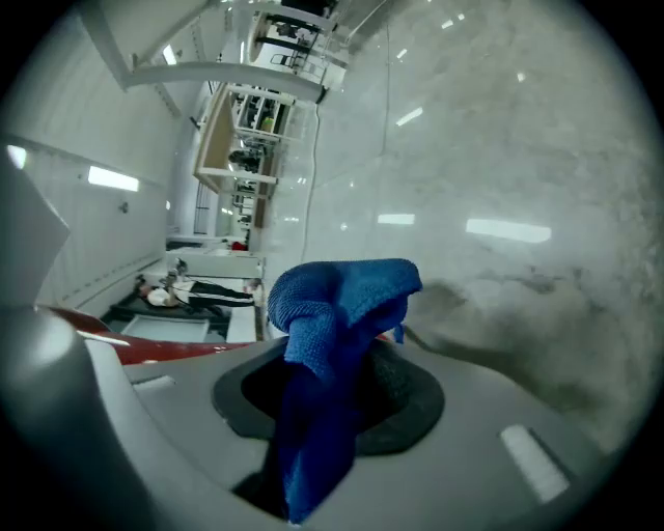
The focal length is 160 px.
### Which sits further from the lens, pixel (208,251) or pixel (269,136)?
Pixel (208,251)

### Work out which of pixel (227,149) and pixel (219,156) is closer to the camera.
Pixel (219,156)

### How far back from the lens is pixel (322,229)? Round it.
~0.3 metres

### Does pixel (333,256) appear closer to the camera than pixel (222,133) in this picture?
Yep

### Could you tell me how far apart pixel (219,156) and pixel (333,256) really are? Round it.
~1.9 metres

